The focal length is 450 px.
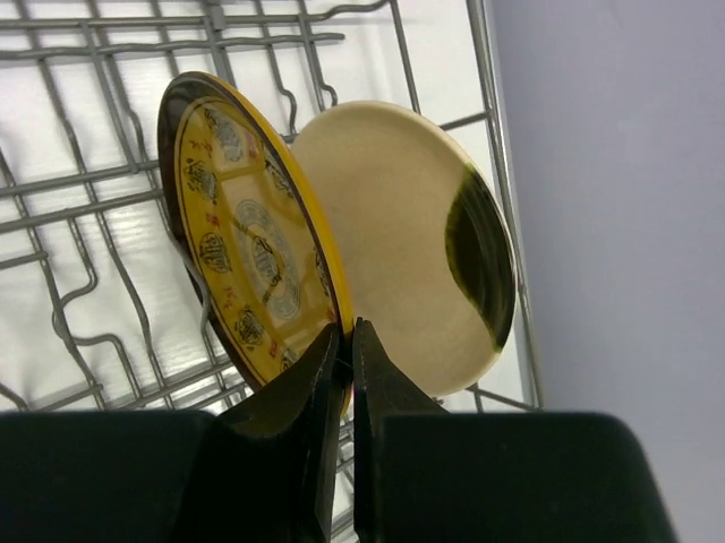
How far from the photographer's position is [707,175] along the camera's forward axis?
31.6 centimetres

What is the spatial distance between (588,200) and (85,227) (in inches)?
14.74

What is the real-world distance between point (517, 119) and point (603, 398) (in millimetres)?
279

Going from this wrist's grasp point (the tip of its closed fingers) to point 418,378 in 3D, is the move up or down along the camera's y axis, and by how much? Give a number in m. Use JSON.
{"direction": "down", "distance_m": 0.034}

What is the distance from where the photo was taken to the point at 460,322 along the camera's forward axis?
21.1 centimetres

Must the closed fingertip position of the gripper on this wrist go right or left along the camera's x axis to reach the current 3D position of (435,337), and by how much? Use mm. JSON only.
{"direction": "right", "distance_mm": 40}

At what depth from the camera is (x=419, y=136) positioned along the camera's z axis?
0.183 meters

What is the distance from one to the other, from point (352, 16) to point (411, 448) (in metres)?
0.315

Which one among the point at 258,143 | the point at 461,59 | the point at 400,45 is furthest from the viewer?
the point at 461,59

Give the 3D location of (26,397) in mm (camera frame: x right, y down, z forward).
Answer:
(-158, 57, 206)

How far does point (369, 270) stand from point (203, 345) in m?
0.102

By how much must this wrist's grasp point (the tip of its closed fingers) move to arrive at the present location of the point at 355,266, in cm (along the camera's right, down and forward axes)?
(0.0, -2.4, 10.3)

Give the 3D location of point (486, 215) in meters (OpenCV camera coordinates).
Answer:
(0.048, -0.023, 0.175)

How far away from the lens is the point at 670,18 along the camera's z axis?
1.014ft

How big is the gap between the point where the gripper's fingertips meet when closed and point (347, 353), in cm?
1.5

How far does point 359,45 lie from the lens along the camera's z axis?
29.6 centimetres

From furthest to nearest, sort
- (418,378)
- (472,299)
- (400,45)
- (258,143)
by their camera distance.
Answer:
(400,45) > (418,378) > (472,299) > (258,143)

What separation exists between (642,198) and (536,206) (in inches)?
3.68

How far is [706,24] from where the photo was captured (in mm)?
295

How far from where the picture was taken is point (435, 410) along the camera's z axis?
0.256 feet

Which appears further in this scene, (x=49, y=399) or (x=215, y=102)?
(x=49, y=399)

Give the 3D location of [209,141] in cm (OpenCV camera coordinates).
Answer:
(-6.8, -5.8, 19.4)

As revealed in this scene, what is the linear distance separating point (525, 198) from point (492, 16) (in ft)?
0.547

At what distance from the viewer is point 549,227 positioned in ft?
1.382

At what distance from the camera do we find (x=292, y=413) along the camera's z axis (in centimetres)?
7.7

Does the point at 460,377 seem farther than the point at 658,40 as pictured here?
No

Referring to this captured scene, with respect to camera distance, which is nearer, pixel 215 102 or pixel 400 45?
pixel 215 102
